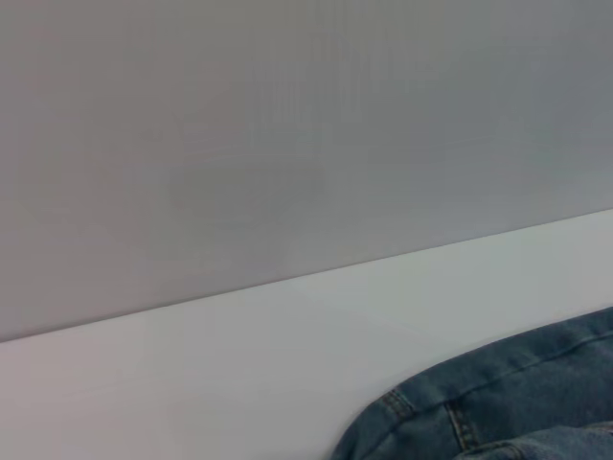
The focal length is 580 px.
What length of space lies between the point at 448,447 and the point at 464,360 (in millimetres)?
59

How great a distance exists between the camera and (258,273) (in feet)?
1.41

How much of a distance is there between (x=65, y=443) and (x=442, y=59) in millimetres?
320

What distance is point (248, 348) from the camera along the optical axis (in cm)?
39.8

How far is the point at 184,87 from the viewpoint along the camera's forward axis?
312mm

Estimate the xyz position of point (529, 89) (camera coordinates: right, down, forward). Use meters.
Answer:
(0.147, -0.092, 0.378)

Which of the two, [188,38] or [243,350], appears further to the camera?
[243,350]

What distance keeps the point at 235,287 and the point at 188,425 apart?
0.360 feet

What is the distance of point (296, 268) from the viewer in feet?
1.43

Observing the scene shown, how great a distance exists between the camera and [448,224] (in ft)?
1.47

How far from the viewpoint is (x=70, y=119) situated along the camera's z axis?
0.31m

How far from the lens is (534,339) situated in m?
0.39

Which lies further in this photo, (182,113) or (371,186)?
(371,186)

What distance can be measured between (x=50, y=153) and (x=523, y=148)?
307 mm

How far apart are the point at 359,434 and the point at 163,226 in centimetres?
17.5

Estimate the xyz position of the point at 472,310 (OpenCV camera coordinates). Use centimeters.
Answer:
(12.1, 5.5, 41.3)

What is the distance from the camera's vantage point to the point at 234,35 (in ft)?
0.98

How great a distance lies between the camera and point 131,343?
40.5 cm

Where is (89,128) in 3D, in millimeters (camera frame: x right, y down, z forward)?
(-112, -55, 314)

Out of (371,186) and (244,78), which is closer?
(244,78)

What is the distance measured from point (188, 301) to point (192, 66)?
188 millimetres
